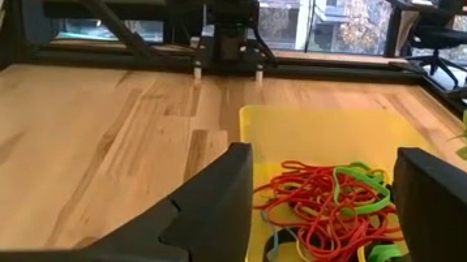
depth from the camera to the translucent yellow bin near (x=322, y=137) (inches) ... 19.0
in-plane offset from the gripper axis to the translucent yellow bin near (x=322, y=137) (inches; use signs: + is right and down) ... (1.1, 6.7)
